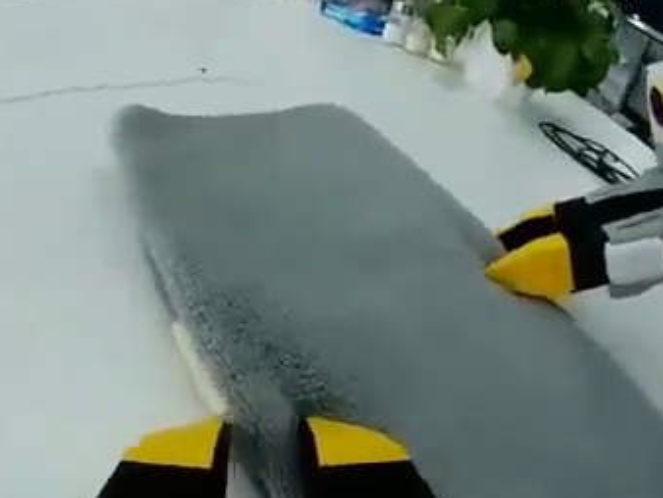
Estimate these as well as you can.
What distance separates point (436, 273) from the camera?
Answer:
That's 19.1 cm.
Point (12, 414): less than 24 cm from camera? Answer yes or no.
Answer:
Yes
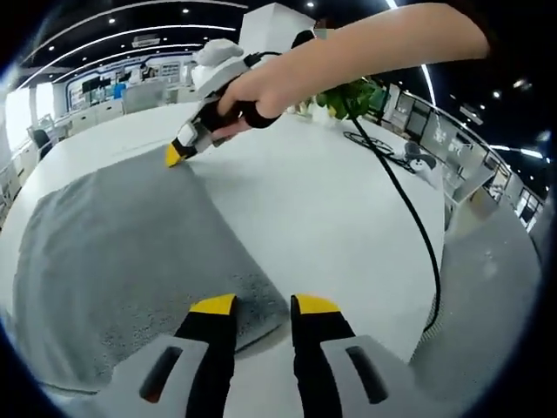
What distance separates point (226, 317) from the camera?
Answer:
That's 8.1 cm.
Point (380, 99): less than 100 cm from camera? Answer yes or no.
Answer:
No
